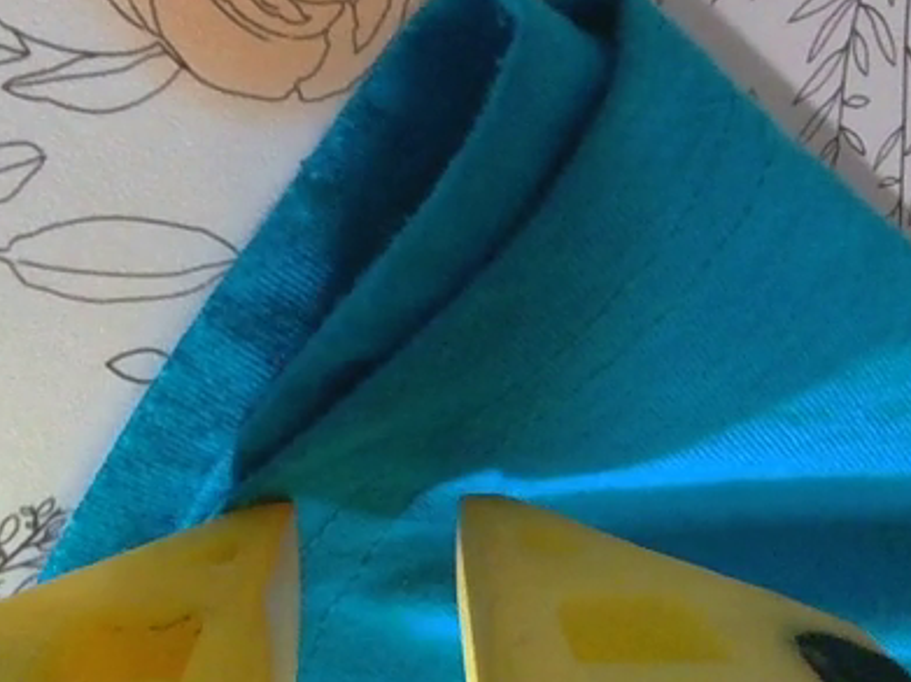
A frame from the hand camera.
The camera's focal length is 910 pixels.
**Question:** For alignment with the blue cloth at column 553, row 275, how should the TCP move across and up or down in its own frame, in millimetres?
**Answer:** right: 17 mm; up: 28 mm

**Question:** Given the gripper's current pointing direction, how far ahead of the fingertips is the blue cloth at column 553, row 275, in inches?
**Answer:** 0.3 in

